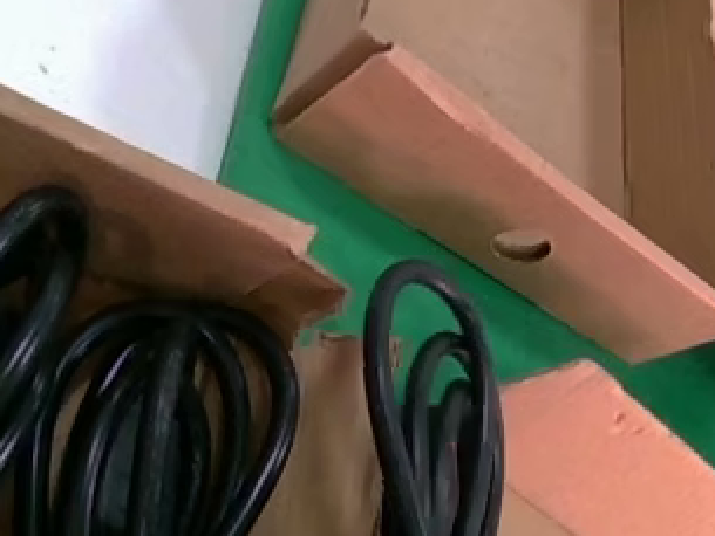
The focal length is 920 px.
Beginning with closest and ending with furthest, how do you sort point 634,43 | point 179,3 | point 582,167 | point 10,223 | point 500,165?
point 10,223 < point 500,165 < point 179,3 < point 582,167 < point 634,43

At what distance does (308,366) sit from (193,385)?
1.38 inches

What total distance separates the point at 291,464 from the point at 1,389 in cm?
7.1

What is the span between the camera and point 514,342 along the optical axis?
0.320 meters

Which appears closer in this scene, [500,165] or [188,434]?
[188,434]

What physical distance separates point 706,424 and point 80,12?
11.17 inches

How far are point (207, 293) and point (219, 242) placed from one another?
0.073 ft

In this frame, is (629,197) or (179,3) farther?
(629,197)

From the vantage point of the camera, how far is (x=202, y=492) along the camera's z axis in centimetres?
20.6

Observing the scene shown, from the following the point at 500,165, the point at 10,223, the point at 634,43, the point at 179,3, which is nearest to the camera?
the point at 10,223

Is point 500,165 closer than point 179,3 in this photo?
Yes

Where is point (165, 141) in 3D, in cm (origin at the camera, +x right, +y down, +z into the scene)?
(-5.6, -3.7, 27.1)

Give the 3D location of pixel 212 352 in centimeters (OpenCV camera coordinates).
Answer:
(-3.5, 2.1, 22.8)

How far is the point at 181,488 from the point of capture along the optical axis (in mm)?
202

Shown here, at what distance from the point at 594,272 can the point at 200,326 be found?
145 mm

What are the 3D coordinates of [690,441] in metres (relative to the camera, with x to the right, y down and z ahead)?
(0.133, 0.070, 0.361)

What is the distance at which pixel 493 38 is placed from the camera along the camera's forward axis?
1.266 ft

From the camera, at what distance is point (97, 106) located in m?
0.264

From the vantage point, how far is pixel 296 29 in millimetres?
312

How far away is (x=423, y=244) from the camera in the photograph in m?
0.307

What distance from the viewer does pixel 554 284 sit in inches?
12.56

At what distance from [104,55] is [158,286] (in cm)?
8.3

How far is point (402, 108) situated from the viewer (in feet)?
0.840
